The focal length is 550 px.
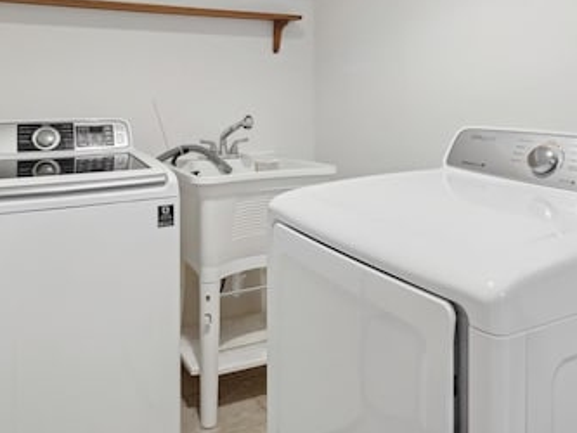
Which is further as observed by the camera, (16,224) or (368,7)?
(368,7)

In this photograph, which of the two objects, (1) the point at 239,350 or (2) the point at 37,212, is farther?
(1) the point at 239,350

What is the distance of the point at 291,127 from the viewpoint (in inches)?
116

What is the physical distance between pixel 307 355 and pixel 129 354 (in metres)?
0.83

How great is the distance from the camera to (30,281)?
5.18 ft

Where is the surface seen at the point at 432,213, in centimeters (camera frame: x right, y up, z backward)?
(27, 1, -103)

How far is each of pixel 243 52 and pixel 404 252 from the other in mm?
2140

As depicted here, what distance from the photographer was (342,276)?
3.20 ft

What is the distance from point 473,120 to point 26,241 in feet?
5.05

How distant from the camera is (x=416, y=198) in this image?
3.80 feet

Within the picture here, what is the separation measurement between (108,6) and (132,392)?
1578 mm

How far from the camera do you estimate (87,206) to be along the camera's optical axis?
1.63 m

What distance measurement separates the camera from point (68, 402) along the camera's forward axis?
1.69 meters

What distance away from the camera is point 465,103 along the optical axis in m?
2.04

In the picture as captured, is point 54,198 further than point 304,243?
Yes

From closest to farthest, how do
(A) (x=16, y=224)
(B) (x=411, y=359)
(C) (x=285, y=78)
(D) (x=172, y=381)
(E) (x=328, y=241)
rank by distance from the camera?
(B) (x=411, y=359), (E) (x=328, y=241), (A) (x=16, y=224), (D) (x=172, y=381), (C) (x=285, y=78)

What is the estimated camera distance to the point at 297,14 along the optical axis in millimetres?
2864

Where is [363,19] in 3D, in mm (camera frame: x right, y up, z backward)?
(351, 928, -2538)

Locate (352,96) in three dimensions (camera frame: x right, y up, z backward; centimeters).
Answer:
(31, 59, -267)

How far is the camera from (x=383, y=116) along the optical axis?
2.47 metres

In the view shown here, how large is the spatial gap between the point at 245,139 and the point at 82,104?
771 millimetres

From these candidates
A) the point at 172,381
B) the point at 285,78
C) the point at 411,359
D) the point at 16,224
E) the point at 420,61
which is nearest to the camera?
the point at 411,359

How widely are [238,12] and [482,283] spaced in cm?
219
